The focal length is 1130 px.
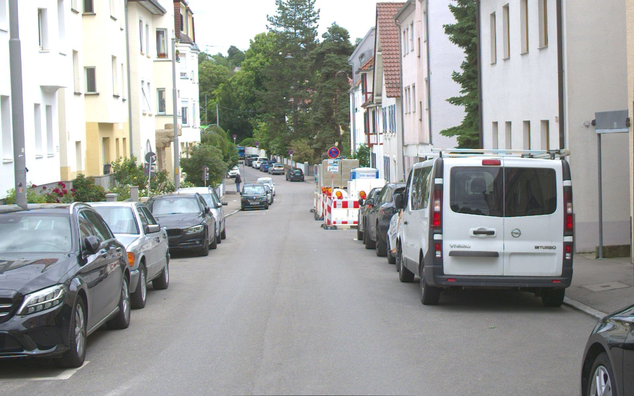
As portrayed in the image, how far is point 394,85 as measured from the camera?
228 feet

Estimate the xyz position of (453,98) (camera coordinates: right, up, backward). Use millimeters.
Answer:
(5626, 3842, -45981)

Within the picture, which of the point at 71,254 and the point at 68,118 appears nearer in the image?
the point at 71,254

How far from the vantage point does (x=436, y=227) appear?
14666 millimetres

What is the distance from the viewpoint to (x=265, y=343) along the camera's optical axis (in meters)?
11.4

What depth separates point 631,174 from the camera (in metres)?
22.3

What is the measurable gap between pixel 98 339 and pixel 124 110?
122 feet

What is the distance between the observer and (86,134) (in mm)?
43190

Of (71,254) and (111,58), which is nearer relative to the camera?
(71,254)

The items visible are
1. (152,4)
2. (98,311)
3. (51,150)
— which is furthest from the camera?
(152,4)

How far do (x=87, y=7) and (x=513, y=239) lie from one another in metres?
33.1

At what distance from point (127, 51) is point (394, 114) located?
2489cm

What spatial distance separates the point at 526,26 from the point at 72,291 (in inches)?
764

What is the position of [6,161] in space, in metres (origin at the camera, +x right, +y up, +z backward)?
(-7.20, 0.75, -26.42)

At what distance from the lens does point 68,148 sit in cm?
3672

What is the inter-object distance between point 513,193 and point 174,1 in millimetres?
51488

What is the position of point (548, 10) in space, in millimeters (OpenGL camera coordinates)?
(5102, 3990, -24739)

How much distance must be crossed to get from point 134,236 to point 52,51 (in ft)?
65.5

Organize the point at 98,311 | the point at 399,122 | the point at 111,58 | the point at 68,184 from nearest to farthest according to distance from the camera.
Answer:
the point at 98,311 < the point at 68,184 < the point at 111,58 < the point at 399,122

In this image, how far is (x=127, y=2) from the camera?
48.1 metres

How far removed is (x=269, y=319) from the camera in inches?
530

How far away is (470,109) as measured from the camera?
4601 cm

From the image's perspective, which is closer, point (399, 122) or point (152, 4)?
point (152, 4)
